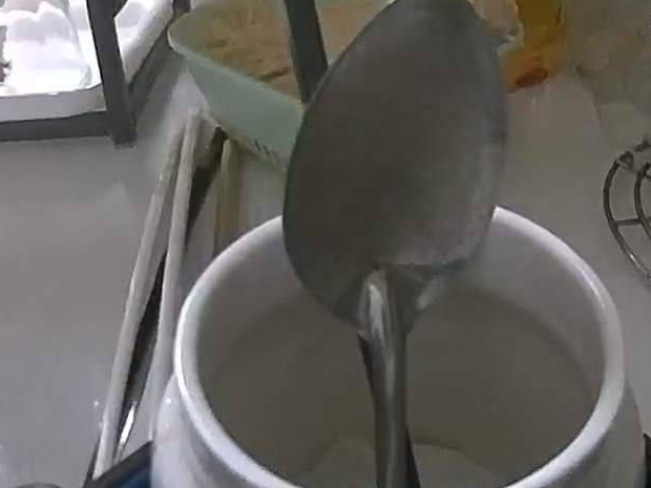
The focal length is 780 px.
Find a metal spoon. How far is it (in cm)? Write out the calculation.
Pixel: (395, 167)
Endpoints: (284, 210), (465, 262)
Size in pixels = sqrt((465 - 284)**2 + (262 - 210)**2) = 188 px
Physical size ~ 2.6 cm
Depth = focal length * physical size / size in pixels = 780 * 2.6 / 188 = 10.8 cm
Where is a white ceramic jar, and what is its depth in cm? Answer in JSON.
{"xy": [524, 414], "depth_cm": 13.1}
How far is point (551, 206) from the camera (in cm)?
34.7
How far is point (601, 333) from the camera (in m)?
0.10
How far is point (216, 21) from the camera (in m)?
0.36
